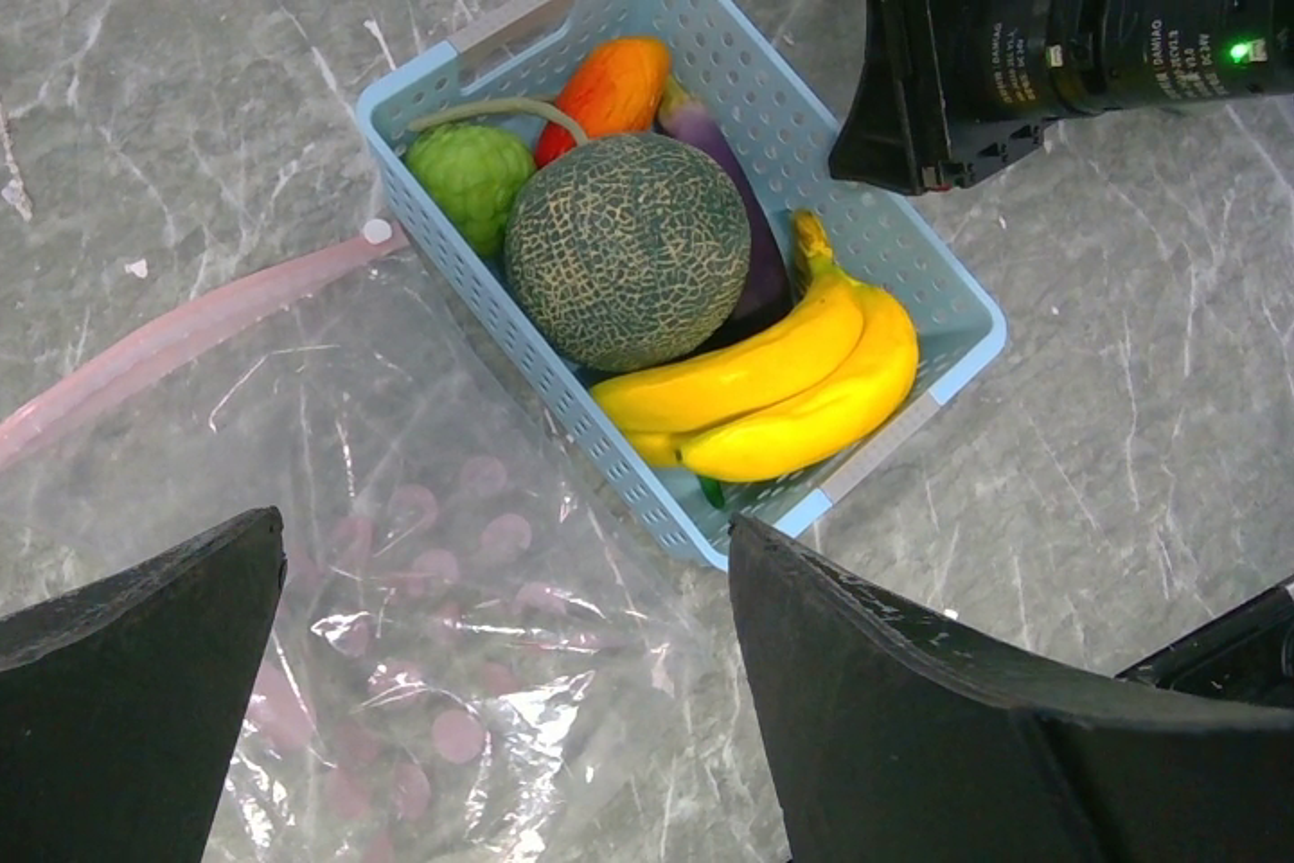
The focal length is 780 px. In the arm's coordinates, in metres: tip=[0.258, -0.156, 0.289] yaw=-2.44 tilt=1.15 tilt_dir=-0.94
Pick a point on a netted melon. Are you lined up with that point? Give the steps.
Netted melon: pixel (628, 243)
Where the gripper would land if lowered vertically: (442, 601)
Gap right in the picture: about 0.069 m
Gap up in the picture: about 0.148 m
Picture right, in the arm's axes = (cos(yaw), sin(yaw)) = (cos(-2.44), sin(-2.44)) = (-0.764, -0.645)
Picture up, in the arm's axes = (-sin(yaw), cos(yaw)) = (0.645, -0.764)
Move = gap right * picture right + gap up * picture up = 0.069 * (-0.764, -0.645) + 0.148 * (0.645, -0.764) = (0.043, -0.158) m
Target = tip + move = (0.258, -0.156) + (0.043, -0.158) = (0.301, -0.314) m
Distance to move = sqrt(0.043^2 + (-0.158)^2) = 0.164 m
Lined up (within 0.02 m)? 0.164 >= 0.02, so no
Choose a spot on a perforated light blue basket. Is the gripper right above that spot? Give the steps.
Perforated light blue basket: pixel (881, 229)
Where the gripper would land if lowered vertically: (442, 601)
Gap right in the picture: about 0.227 m
Gap up in the picture: about 0.200 m
Picture right, in the arm's axes = (cos(yaw), sin(yaw)) = (cos(-2.44), sin(-2.44)) = (-0.764, -0.645)
Picture up, in the arm's axes = (-sin(yaw), cos(yaw)) = (0.645, -0.764)
Move = gap right * picture right + gap up * picture up = 0.227 * (-0.764, -0.645) + 0.200 * (0.645, -0.764) = (-0.044, -0.299) m
Target = tip + move = (0.258, -0.156) + (-0.044, -0.299) = (0.214, -0.455) m
Distance to move = sqrt((-0.044)^2 + (-0.299)^2) = 0.302 m
Lined up (within 0.02 m)? 0.302 >= 0.02, so no
